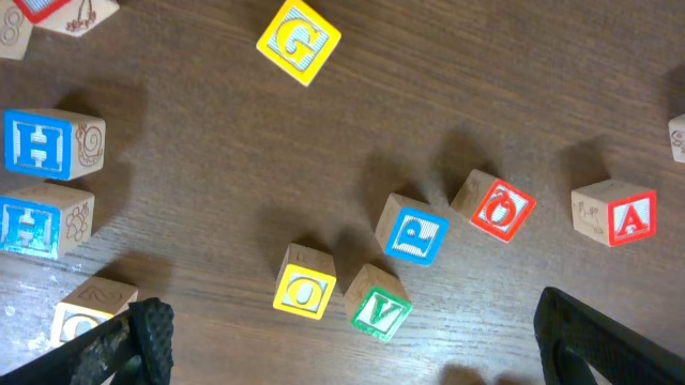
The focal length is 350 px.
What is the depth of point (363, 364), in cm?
25.7
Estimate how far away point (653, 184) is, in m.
0.24
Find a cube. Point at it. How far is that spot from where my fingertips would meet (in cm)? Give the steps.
Where the fingertips would meet: at (339, 316), depth ~ 9.5 cm
Cube: at (298, 42), depth ~ 16.7 cm
Forward = object depth - fingertip depth = 16.7 - 9.5 = 7.2 cm
Right of the fingertips ~ -2.1 cm
Down from the fingertips ~ -10.7 cm
Distance = sqrt(forward**2 + right**2 + down**2) = sqrt(7.2**2 + (-2.1)**2 + (-10.7)**2) = 13.1 cm
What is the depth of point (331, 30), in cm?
16.7
